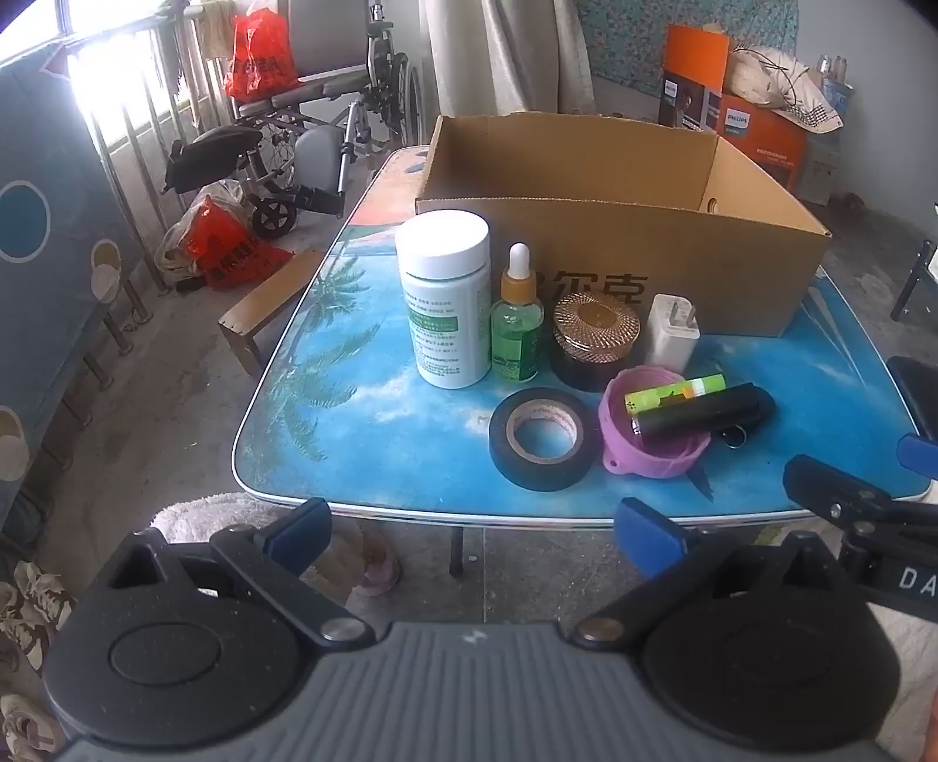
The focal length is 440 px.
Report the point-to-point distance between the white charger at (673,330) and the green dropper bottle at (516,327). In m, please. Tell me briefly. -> About 0.103 meters apart.
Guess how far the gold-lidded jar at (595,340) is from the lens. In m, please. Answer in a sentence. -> It's about 0.259 meters away.
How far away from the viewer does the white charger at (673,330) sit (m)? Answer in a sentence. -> The depth is 0.259 meters.
